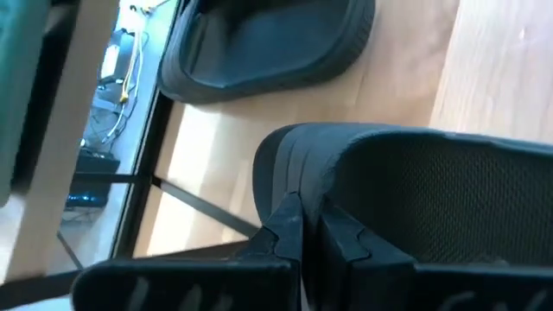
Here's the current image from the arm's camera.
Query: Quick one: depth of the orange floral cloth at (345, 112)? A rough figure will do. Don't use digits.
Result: not in frame
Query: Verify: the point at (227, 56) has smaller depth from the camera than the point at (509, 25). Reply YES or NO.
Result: NO
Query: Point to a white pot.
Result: not in the image
